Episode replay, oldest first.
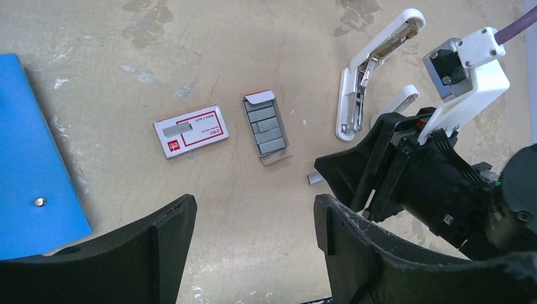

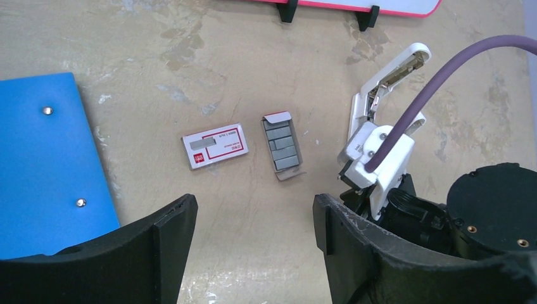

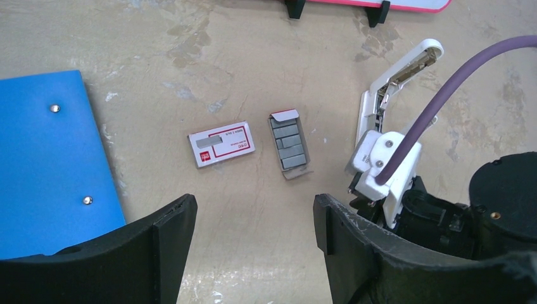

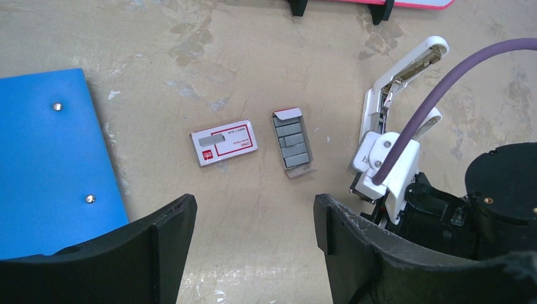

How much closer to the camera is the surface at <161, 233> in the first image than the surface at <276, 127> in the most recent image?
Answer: 9.4 in.
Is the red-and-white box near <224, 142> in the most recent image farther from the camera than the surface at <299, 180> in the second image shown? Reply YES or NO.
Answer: NO.
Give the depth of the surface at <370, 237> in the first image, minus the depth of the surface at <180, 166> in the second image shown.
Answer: -8.5 in.
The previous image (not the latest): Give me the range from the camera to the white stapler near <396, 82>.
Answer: 14.5 in.
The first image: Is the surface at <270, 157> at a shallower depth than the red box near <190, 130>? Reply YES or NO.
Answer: NO.
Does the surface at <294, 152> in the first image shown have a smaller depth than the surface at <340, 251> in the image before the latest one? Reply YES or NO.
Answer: NO.
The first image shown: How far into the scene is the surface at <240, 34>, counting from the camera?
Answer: 12.8 in.
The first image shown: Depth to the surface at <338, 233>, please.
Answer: 4.3 in.
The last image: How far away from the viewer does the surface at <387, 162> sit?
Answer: 8.1 in.
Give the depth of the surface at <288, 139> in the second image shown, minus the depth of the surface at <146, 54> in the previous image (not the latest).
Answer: 2.3 in.
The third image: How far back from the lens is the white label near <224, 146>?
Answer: 12.0 in.
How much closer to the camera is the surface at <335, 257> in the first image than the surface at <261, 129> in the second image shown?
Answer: 9.2 in.
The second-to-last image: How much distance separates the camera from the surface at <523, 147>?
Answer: 22.7 in.
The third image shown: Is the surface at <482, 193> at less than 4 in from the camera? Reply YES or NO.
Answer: NO.
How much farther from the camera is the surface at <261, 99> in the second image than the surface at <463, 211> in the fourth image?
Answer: 5.2 in.
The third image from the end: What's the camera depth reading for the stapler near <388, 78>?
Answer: 14.4 in.
